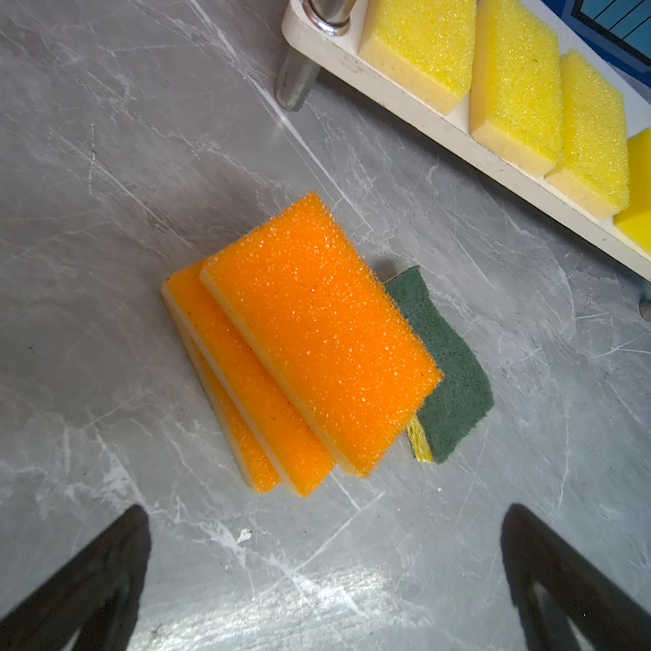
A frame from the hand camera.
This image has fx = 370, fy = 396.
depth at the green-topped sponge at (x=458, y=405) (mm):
247
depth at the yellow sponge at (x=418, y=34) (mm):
212
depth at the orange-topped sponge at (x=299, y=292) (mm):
169
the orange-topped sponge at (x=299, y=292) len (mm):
112
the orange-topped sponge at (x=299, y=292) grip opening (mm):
69
